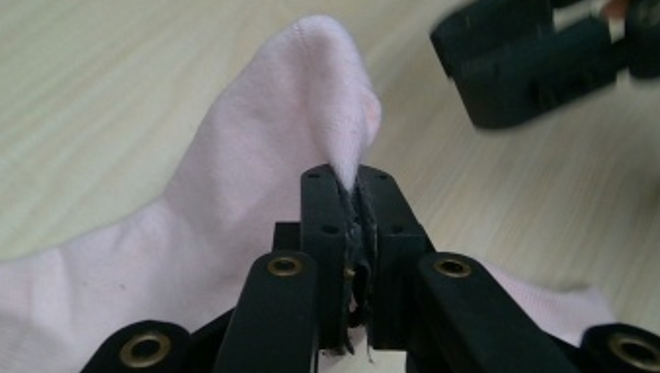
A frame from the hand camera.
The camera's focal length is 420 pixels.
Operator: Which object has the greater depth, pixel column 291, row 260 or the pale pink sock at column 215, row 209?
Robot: The pale pink sock at column 215, row 209
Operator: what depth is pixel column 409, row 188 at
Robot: 19.2cm
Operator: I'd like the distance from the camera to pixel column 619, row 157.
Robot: 22.7cm
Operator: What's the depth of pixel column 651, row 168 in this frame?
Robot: 22.8cm
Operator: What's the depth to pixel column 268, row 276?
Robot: 6.9cm
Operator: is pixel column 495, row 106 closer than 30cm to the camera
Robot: Yes
